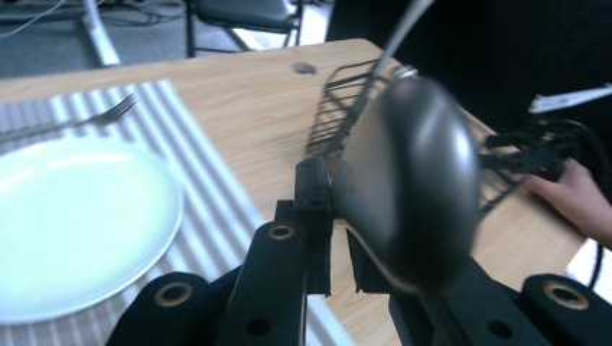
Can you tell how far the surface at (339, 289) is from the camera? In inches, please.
Approximately 12.4 in.
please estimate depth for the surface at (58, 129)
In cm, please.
Approximately 37.8 cm.
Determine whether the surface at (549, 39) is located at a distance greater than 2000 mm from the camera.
Nope.
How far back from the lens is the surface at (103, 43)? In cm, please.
Approximately 158.8 cm.
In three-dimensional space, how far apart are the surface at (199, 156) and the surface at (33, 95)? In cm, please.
Approximately 23.8 cm.
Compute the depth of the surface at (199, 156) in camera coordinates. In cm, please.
Approximately 39.5 cm.
